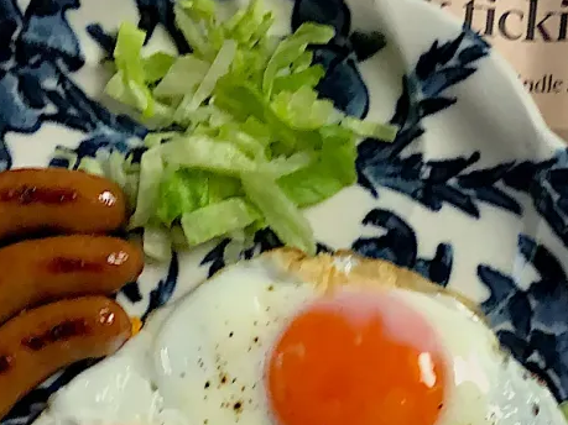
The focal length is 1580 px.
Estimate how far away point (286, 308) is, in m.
0.39
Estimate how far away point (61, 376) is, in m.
0.40
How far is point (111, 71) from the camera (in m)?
0.40
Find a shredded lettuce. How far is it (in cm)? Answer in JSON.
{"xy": [229, 129], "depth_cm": 40.0}
